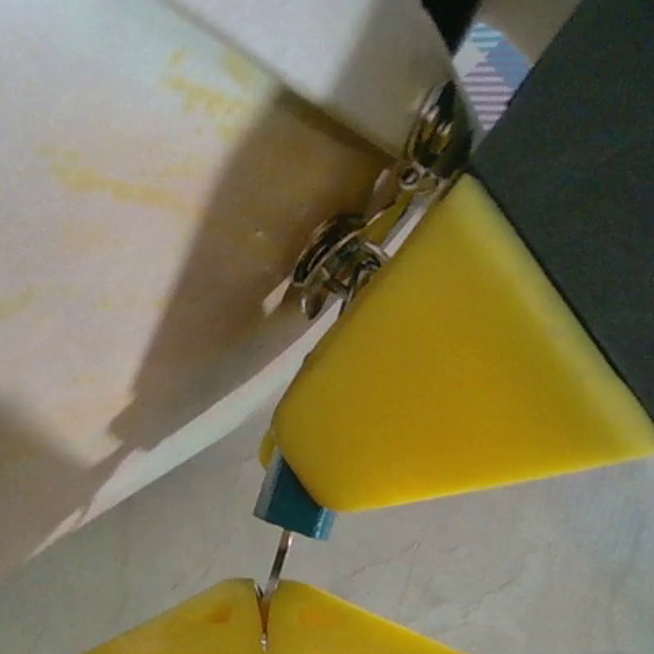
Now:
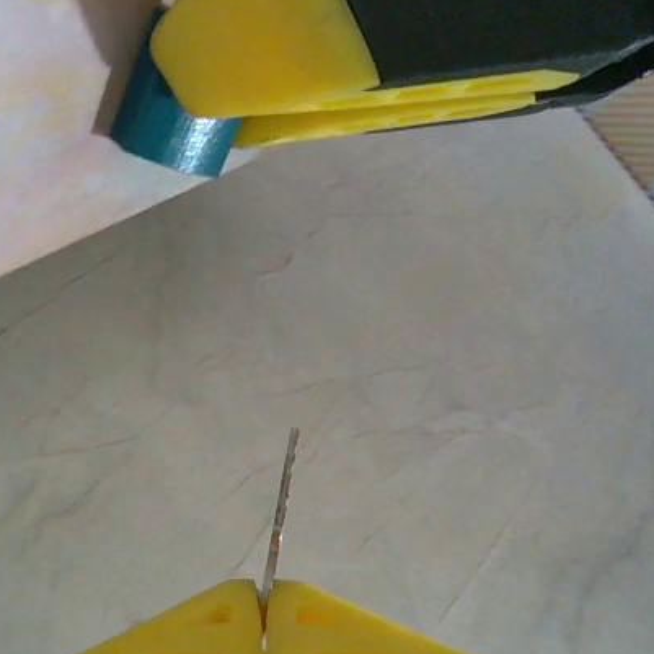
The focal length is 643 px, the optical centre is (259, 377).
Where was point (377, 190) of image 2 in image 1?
hidden
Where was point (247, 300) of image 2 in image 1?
[221, 500]
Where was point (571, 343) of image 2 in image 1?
[530, 505]
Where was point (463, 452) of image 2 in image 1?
out of view
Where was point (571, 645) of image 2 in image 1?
out of view
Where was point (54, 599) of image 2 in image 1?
out of view
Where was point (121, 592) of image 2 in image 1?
out of view
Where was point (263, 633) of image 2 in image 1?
on the gripper
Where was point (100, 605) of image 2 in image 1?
out of view
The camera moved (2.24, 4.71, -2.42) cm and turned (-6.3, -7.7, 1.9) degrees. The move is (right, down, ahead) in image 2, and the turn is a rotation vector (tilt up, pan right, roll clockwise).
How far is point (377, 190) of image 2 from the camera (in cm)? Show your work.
Same point in image 1: hidden, so can't triangulate
Estimated depth: about 33.2 cm
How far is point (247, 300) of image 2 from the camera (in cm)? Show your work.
Same point in image 1: (221, 500)
Lens distortion: small
With the camera's turn undone = (221, 500) rotated by (6.3, 7.7, -1.9) degrees = (310, 428)
Shift in y = 428 - 300 = 128 px
Pixels from centre = 428 - 377 = 51 px
Depth = (focal length * move down - pixels from centre * move ahead) / shift = (643 * 4.71 - 51 * (-2.42)) / 128 = (3028.53 - (-123.42)) / 128 = 3151.95 / 128 = 24.6 cm
